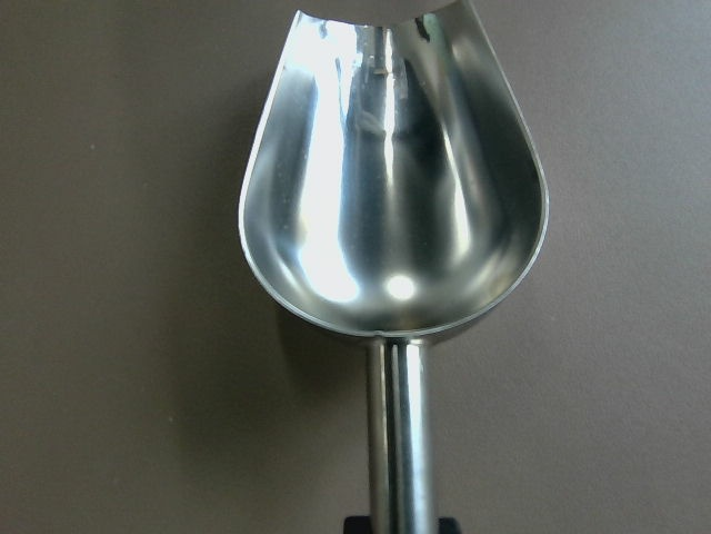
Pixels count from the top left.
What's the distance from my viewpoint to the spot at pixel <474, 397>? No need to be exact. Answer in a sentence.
The spot at pixel <474, 397> lies at roughly 0.18 metres from the camera.
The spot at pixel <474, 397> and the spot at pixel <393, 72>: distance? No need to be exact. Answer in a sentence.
As the crow flies, the spot at pixel <474, 397> to the spot at pixel <393, 72> is 0.12 metres.
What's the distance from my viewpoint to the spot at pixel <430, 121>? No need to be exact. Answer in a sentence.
The z-distance from the camera to the spot at pixel <430, 121> is 0.18 metres.
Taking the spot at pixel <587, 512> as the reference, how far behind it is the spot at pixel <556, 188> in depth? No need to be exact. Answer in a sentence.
From the viewpoint, the spot at pixel <556, 188> is farther than the spot at pixel <587, 512> by approximately 0.03 metres.
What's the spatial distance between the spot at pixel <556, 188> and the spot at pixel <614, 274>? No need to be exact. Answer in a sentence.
Taking depth into account, the spot at pixel <556, 188> and the spot at pixel <614, 274> are 0.04 metres apart.
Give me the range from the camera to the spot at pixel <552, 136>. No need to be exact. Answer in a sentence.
The camera sees the spot at pixel <552, 136> at a depth of 0.21 metres.
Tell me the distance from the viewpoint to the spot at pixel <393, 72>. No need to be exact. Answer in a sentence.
The spot at pixel <393, 72> lies at roughly 0.18 metres from the camera.
